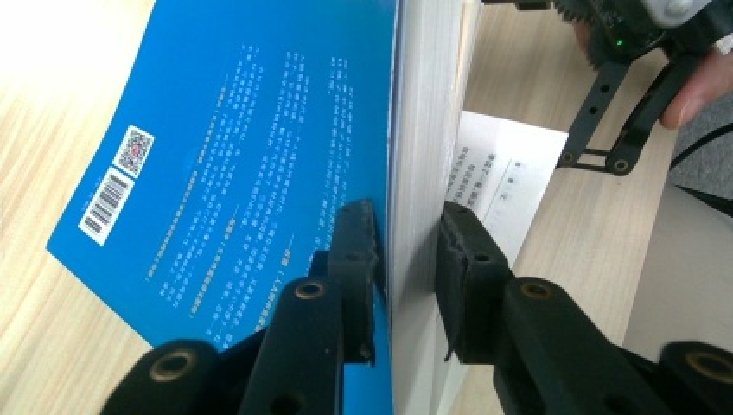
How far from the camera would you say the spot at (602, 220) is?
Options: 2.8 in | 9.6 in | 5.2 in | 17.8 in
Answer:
9.6 in
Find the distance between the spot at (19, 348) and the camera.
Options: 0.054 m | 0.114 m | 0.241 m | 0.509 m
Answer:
0.241 m
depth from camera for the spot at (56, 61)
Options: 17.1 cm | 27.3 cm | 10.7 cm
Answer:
27.3 cm
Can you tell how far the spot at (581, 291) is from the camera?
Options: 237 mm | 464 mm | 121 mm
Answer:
237 mm
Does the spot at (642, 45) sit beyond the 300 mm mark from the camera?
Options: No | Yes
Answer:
No
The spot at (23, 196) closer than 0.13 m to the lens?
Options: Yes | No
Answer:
No
